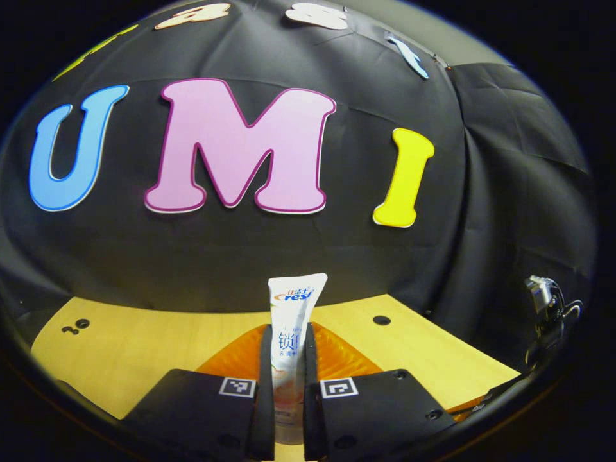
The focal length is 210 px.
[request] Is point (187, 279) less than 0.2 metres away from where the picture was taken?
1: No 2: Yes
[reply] 1
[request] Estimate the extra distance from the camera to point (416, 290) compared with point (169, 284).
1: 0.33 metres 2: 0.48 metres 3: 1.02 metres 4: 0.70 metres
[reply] 1
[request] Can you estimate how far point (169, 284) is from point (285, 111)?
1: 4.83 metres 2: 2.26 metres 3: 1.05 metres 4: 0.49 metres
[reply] 4
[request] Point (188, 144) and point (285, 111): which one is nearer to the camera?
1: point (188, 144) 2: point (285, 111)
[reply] 1
